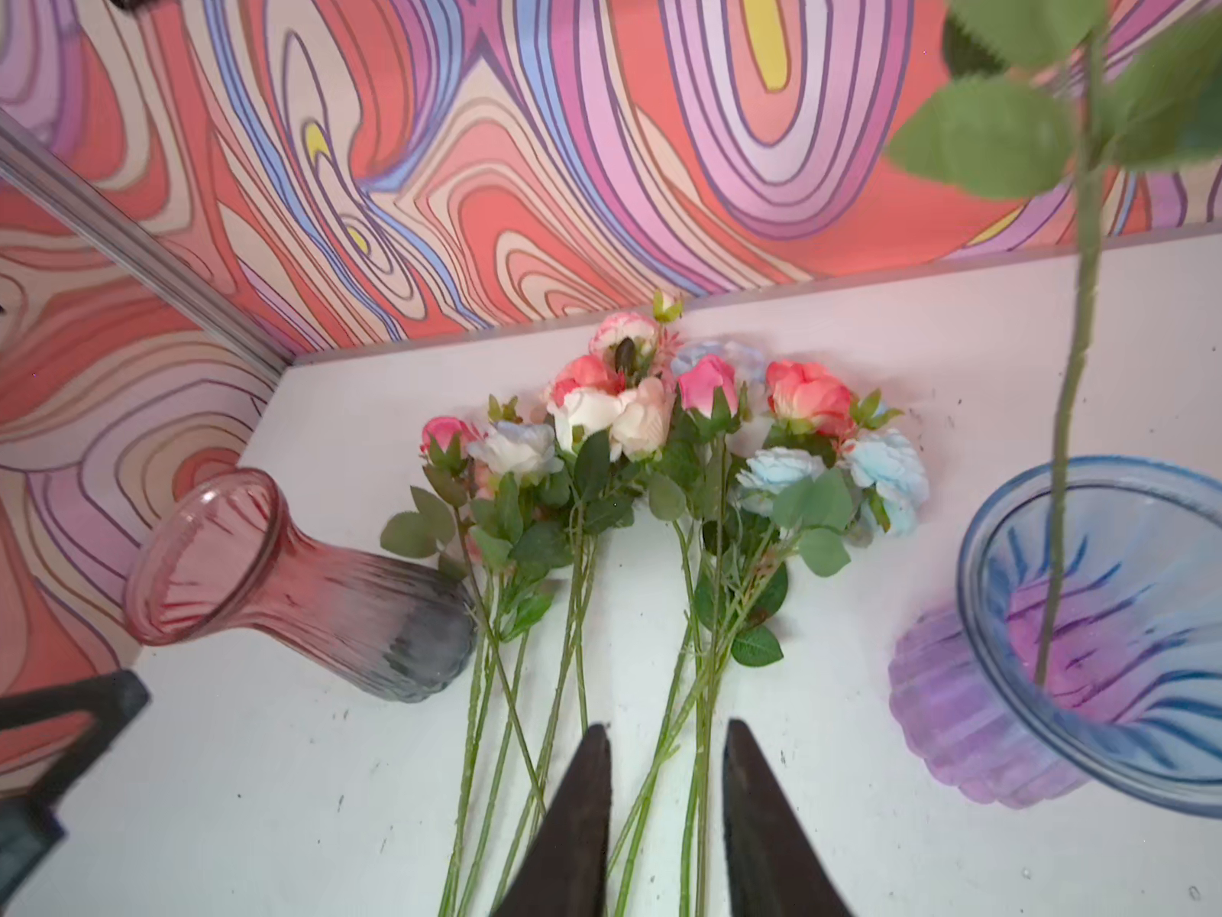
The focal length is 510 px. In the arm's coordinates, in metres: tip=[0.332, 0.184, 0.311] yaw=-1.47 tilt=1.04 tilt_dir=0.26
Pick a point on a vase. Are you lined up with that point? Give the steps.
Vase: at (414, 616)
Going straight down, the gripper lands at: (775, 782)
Error right in the picture ~ -0.252 m
Error up in the picture ~ 0.105 m
Picture right, in the arm's axes = (cos(yaw), sin(yaw)) = (cos(-1.47), sin(-1.47)) = (0.101, -0.995)
Picture up, in the arm's axes = (-sin(yaw), cos(yaw)) = (0.995, 0.101)
Move = error right * picture right + error up * picture up = -0.252 * (0.101, -0.995) + 0.105 * (0.995, 0.101) = (0.079, 0.261) m
Target = tip + move = (0.332, 0.184) + (0.079, 0.261) = (0.411, 0.445) m
Distance to move = sqrt(0.079**2 + 0.261**2) = 0.273 m
Lined up (within 0.02 m)? 0.273 >= 0.02, so no
